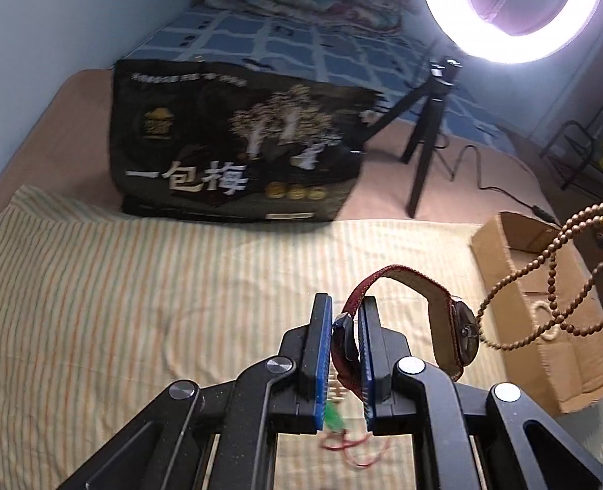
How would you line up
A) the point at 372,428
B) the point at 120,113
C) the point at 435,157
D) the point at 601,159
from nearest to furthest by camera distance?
the point at 372,428 < the point at 120,113 < the point at 435,157 < the point at 601,159

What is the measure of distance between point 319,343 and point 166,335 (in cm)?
18.3

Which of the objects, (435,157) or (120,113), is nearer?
(120,113)

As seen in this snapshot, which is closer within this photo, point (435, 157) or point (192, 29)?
point (435, 157)

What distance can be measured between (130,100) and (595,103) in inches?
103.60

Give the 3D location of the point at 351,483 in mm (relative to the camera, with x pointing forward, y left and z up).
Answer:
(188, -31, -184)

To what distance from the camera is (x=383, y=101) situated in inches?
23.56

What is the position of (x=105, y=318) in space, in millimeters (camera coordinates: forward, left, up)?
(216, 162, -61)

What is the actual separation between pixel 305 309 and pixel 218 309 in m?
0.074

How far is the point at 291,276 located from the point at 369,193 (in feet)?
0.550

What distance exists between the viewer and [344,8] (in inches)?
31.87

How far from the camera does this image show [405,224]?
36.0 centimetres

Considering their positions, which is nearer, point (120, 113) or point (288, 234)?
point (120, 113)

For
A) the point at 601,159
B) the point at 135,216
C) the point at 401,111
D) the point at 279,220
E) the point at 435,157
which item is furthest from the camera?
the point at 601,159

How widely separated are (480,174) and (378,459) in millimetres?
502

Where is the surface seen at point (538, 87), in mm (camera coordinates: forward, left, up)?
(1376, -1473, 991)

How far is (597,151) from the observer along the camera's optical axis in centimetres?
127.2

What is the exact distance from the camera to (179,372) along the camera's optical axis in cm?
21.2

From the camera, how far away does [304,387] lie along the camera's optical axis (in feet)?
0.250

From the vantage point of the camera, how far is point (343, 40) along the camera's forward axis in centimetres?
81.4

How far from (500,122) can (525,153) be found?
30.0 cm

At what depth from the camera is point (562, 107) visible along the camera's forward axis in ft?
4.706

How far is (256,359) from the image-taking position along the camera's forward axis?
0.235 m
